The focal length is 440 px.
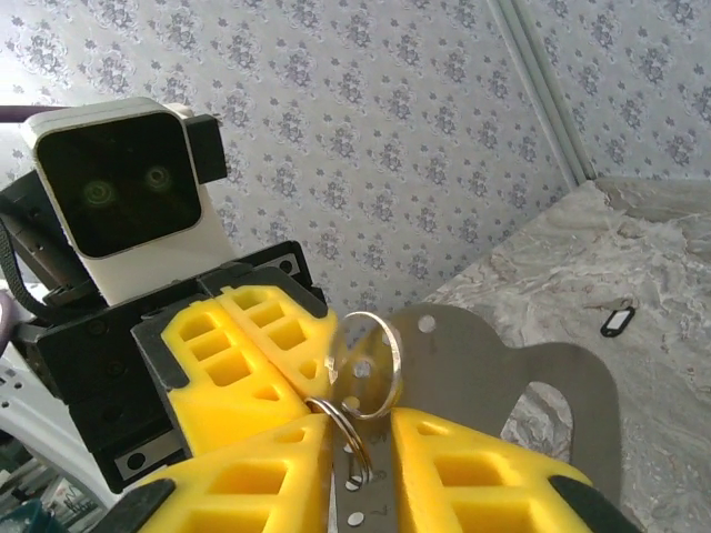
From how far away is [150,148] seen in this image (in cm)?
13.6

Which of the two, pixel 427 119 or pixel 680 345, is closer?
pixel 680 345

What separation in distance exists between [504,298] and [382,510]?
22.24 inches

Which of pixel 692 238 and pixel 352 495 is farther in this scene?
pixel 692 238

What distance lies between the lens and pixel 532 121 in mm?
790

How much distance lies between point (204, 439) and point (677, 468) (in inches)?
14.55

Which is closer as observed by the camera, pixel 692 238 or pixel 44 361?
pixel 44 361

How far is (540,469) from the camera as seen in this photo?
0.065 meters

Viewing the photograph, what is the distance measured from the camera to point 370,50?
2.286ft

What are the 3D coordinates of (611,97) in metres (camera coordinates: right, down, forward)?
(0.398, -0.266, 0.671)

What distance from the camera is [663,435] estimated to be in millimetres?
346

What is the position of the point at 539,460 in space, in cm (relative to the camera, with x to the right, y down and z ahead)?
(2.9, 3.0, 6.8)

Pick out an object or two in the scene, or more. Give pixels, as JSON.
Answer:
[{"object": "flat grey metal tag", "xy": [500, 379]}, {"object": "keyring", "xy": [394, 353]}]

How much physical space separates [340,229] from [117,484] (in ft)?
2.017

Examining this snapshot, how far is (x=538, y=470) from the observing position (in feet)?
0.212

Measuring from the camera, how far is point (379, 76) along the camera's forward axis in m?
0.709

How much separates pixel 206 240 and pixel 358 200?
1.958ft

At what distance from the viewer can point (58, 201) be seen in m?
0.126
